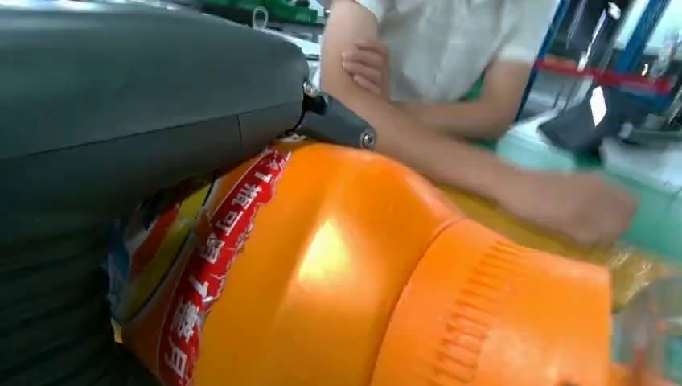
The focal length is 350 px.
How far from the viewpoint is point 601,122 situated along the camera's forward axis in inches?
24.41
